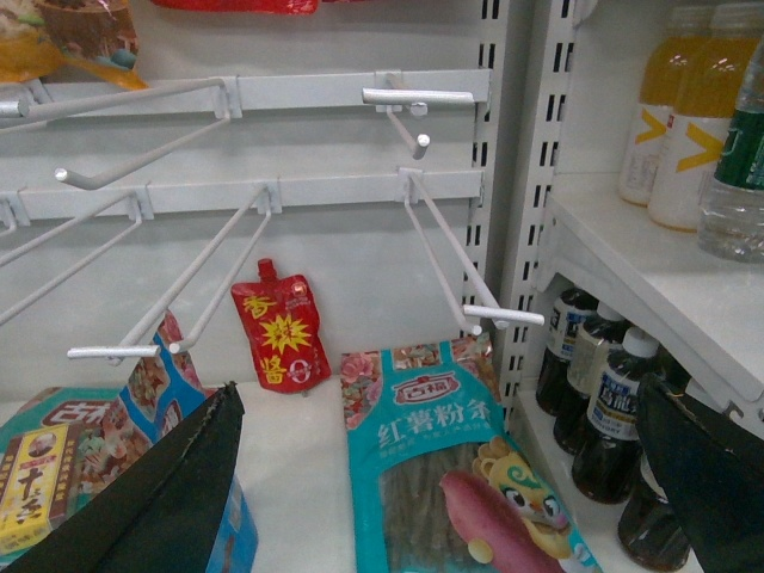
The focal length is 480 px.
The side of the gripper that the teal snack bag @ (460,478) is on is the right.
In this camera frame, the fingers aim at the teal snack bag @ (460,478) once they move down.
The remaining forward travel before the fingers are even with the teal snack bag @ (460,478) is 22.2 centimetres.
